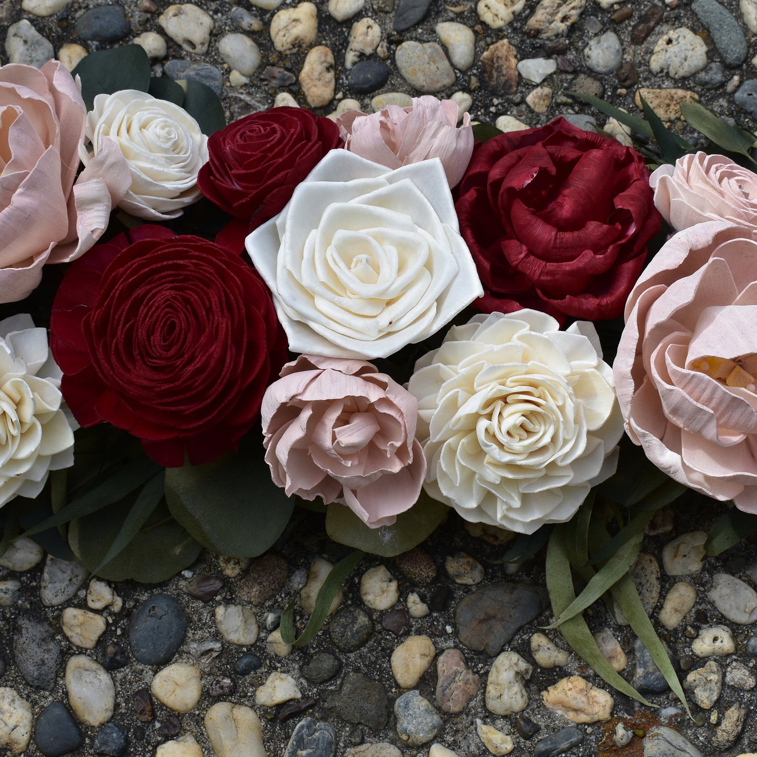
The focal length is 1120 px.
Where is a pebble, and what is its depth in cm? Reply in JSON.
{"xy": [36, 653], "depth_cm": 38.5}
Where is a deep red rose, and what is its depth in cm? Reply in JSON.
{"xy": [166, 343], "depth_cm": 33.3}
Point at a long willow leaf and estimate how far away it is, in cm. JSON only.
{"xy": [578, 623], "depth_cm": 36.9}
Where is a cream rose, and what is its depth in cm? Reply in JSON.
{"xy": [365, 259], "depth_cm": 33.5}
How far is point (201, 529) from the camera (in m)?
0.372
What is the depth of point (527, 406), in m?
0.331
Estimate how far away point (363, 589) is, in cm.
38.8
